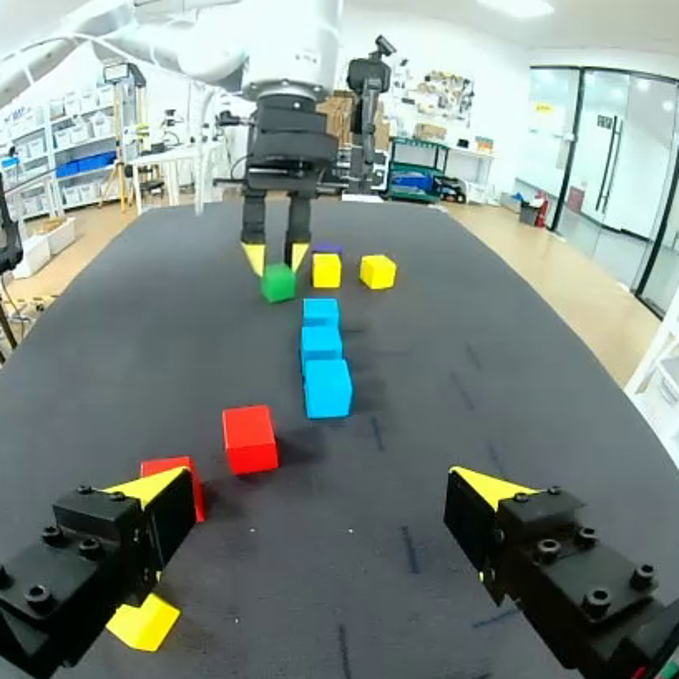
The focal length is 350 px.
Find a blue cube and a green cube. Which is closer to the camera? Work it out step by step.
Blue cube: pixel (327, 379), depth ≈ 24.2 cm
Green cube: pixel (279, 279), depth ≈ 36.2 cm
Compare the depths: 24.2 < 36.2
Answer: blue cube
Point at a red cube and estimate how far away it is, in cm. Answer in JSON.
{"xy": [246, 427], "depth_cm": 20.3}
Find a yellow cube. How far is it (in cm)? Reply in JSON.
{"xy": [376, 269], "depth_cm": 39.6}
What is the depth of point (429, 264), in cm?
48.4
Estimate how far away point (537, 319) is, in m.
0.388
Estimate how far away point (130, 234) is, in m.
0.538
